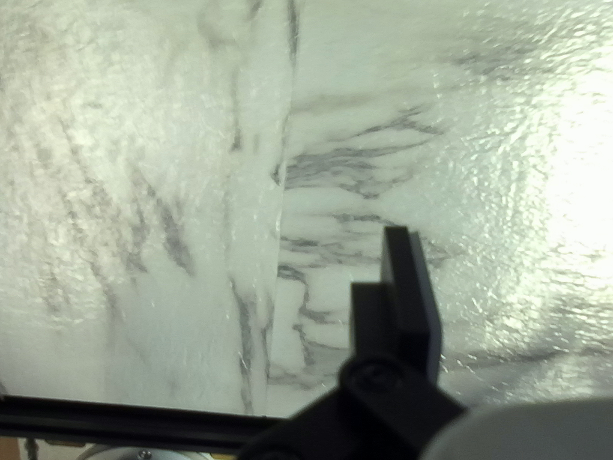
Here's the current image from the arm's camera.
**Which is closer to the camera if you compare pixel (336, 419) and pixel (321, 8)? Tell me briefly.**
I'd say pixel (336, 419).

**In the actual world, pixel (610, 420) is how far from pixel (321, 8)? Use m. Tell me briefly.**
Somewhere around 0.300m.

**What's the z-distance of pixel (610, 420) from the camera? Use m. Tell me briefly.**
Depth: 0.072m.

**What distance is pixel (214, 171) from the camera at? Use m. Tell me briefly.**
Around 0.375m.

